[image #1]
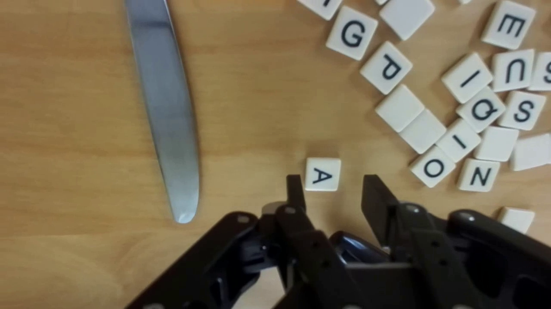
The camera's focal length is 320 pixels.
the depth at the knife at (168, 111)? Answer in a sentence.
I'd say 15.6 centimeters.

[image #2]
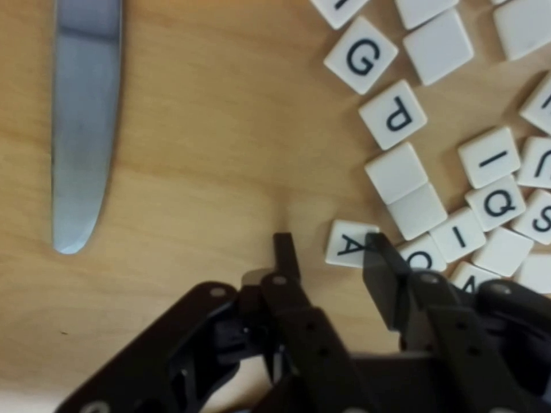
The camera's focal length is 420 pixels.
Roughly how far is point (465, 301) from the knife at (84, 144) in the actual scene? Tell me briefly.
Roughly 13.5 centimeters in a straight line.

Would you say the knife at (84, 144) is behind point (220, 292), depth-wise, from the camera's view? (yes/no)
yes

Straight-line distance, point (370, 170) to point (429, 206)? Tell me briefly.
Somewhere around 2.9 centimeters.

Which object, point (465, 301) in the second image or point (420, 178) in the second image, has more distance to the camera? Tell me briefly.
Looks like point (420, 178) in the second image.

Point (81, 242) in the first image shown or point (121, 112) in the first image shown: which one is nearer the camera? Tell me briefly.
Closer: point (121, 112) in the first image shown

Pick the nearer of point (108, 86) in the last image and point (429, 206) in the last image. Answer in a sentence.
It's point (108, 86) in the last image.

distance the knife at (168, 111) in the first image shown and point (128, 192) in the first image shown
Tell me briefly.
Estimated: 5.5 centimeters.

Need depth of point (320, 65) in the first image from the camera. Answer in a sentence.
The camera is 15.3 centimeters from point (320, 65) in the first image.

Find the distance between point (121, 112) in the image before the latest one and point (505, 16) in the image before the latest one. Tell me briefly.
Straight line: 18.8 centimeters.

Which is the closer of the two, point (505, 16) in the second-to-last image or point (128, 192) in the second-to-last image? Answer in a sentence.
That would be point (505, 16) in the second-to-last image.

